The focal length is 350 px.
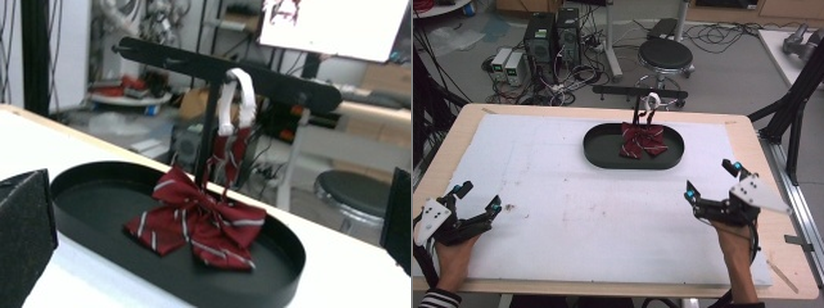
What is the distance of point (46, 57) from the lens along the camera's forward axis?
4.464ft

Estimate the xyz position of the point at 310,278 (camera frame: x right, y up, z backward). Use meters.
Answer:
(0.108, -0.130, -0.361)

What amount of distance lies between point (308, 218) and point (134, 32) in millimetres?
2051

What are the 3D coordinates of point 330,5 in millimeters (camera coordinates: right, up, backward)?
(543, 646, -1568)

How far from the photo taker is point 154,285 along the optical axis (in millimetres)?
308

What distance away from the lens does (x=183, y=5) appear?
3.265 meters

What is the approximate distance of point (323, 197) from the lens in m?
1.184

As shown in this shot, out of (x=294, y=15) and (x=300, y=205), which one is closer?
(x=294, y=15)

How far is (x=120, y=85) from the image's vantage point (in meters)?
3.011

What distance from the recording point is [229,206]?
1.296ft

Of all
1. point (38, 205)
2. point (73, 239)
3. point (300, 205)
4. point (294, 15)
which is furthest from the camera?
point (300, 205)

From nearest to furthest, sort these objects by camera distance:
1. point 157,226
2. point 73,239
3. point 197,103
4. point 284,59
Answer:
point 73,239, point 157,226, point 197,103, point 284,59

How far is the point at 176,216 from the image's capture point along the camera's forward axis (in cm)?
40.4

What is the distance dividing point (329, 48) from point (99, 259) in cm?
156.7

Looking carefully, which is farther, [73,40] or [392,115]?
[73,40]

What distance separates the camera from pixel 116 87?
2.985 m

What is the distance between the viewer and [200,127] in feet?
5.818

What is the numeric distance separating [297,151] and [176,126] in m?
0.675

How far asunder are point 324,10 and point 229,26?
5.530 ft

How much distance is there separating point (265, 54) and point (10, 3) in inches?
85.57

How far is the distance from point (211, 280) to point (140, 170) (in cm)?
19.6

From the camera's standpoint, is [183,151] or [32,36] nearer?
[32,36]

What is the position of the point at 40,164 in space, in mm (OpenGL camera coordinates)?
(-238, -15, -480)
